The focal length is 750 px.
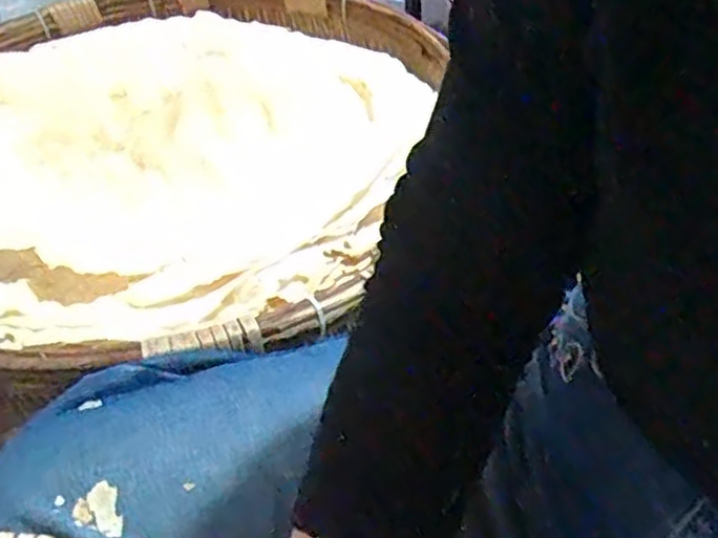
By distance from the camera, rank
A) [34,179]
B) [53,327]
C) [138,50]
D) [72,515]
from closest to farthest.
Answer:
[72,515]
[53,327]
[34,179]
[138,50]

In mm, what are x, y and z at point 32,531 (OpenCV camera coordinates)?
(-178, 142, 415)

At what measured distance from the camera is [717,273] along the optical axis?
354mm

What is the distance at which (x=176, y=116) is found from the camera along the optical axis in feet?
2.728

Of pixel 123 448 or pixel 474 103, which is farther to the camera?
pixel 123 448

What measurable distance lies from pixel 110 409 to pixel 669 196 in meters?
0.348

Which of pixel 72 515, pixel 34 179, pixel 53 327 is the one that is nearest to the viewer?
pixel 72 515

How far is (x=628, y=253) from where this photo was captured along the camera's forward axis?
0.361 meters

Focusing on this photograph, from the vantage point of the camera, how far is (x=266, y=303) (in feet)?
2.005

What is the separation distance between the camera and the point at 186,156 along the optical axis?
80.2 cm

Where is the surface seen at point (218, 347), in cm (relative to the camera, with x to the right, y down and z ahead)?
(-9.9, 5.6, 53.5)

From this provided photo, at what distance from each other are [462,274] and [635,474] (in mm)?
129

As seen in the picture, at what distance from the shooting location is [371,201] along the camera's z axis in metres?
0.681

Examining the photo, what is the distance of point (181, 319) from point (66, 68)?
0.452 meters

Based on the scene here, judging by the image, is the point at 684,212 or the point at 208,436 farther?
the point at 208,436

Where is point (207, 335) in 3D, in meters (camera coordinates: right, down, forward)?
(-0.109, 0.047, 0.541)

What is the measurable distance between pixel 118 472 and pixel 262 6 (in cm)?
75.9

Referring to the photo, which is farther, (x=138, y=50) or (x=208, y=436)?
(x=138, y=50)

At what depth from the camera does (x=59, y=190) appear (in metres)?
0.705

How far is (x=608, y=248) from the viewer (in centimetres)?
36.1

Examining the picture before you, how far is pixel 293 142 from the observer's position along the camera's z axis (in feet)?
2.747

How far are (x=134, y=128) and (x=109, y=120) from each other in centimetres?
3.3

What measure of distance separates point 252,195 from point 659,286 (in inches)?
19.72
